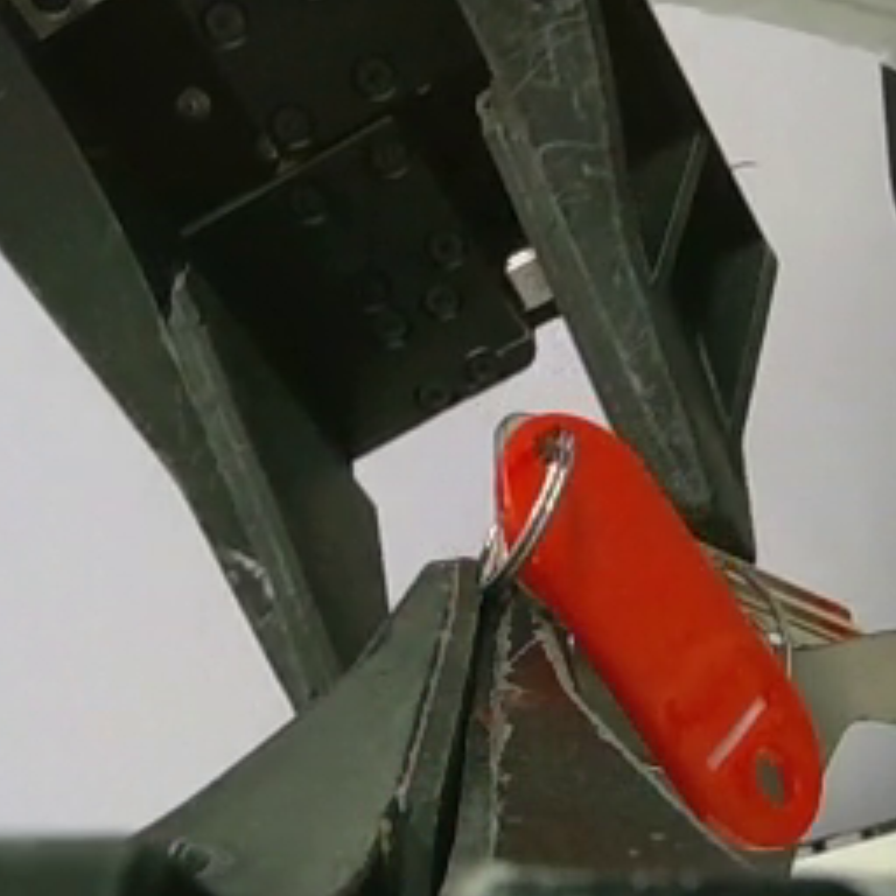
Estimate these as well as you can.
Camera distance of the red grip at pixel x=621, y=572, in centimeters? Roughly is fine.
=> about 13 cm
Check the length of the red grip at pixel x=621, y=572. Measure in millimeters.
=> about 49 mm
